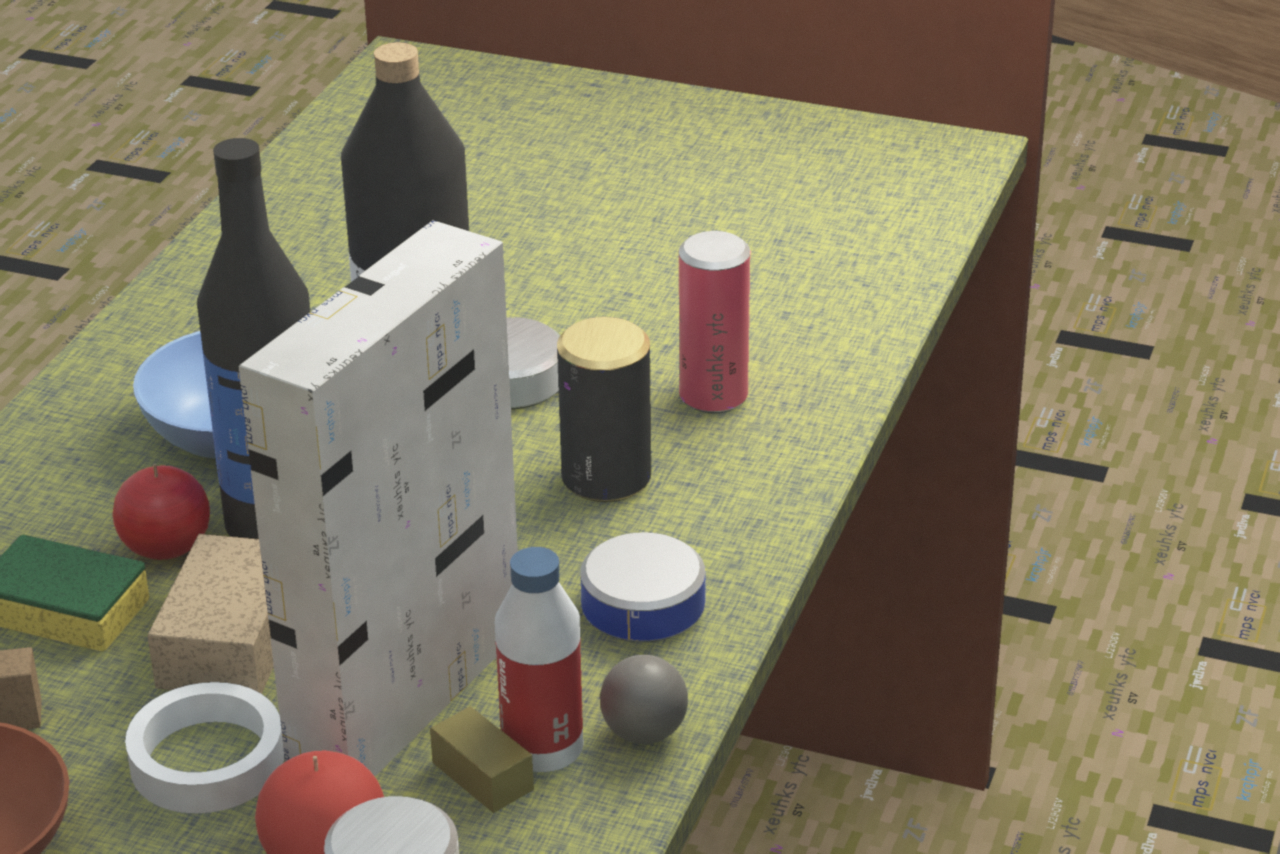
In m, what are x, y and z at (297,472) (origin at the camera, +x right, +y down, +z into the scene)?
(-0.197, 0.026, 1.507)

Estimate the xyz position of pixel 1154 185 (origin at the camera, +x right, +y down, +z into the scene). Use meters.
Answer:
(0.762, -0.357, 3.870)

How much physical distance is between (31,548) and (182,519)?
105 mm

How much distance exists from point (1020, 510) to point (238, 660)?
65.75 inches

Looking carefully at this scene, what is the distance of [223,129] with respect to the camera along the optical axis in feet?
13.284

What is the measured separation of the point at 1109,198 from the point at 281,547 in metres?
2.495

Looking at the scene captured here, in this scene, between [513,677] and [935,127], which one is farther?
[935,127]

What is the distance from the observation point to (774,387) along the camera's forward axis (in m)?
2.018

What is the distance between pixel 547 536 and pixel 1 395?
176.1 centimetres

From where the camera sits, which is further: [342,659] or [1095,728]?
[1095,728]

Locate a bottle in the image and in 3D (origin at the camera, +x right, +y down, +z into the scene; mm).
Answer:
(540, 662), at (-61, 145, 1606)

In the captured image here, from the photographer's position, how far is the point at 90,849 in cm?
160.3

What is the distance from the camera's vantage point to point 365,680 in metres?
1.609

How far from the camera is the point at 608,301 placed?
2.125m

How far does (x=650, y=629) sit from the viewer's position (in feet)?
5.747

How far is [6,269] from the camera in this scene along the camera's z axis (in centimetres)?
370.7

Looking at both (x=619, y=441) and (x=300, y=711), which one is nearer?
(x=300, y=711)

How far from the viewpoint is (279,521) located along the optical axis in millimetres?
1538
